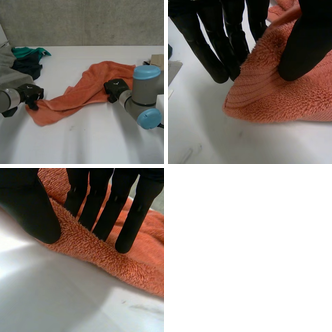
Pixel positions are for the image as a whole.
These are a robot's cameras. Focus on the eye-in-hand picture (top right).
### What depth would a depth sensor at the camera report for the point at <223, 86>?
Approximately 16.7 cm.

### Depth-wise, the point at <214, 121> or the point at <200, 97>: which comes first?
The point at <214, 121>.

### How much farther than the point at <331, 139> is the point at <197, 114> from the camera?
Approximately 5.5 cm.

